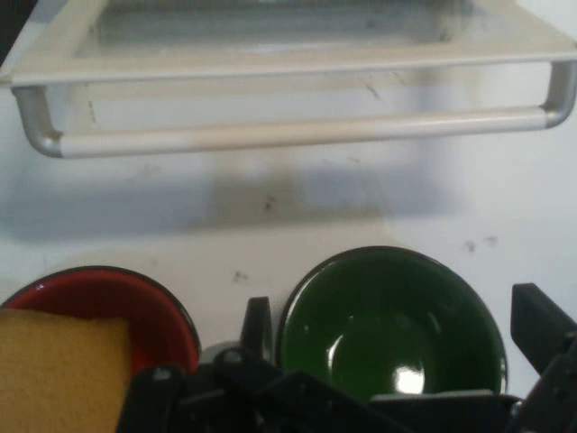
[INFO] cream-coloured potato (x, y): cream-coloured potato not found
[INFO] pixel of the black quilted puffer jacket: not in the image
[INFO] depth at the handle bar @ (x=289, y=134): 36.7 cm
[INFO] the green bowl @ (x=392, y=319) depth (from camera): 42.7 cm
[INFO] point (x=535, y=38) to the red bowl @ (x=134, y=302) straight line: 34.4 cm
